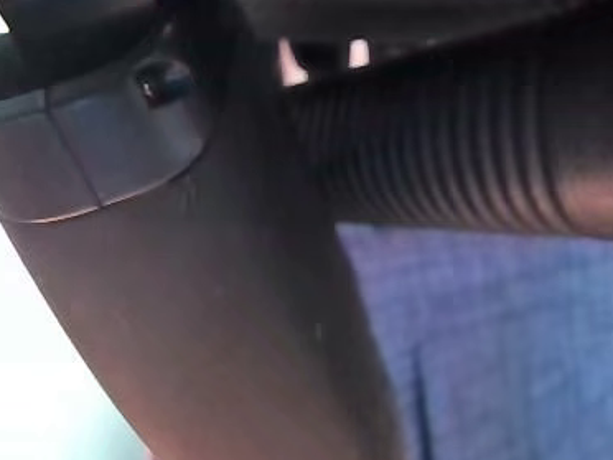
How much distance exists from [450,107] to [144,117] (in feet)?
0.139

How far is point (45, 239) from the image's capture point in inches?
2.84

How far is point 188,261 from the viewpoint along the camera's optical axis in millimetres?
70

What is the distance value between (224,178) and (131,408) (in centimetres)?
5.1

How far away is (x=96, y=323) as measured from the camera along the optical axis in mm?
80

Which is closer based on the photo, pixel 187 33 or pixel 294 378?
pixel 187 33

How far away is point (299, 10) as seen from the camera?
2.66 inches

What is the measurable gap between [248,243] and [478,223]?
0.038m

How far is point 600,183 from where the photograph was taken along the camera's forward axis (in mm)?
64

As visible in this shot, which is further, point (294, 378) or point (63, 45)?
point (294, 378)

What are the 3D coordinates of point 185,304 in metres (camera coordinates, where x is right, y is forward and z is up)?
(-0.017, 0.075, -0.010)

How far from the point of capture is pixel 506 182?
71 mm

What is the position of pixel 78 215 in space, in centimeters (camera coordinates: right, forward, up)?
(-2.9, 6.8, 0.2)

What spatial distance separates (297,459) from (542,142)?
69mm

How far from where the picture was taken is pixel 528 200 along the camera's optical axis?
70 mm

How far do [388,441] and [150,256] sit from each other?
0.194 feet

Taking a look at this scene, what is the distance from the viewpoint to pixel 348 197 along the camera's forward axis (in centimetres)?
8.4

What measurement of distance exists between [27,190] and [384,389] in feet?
0.226

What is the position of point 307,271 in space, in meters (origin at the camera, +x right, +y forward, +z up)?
(0.000, 0.074, -0.006)

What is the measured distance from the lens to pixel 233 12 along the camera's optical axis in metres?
0.063
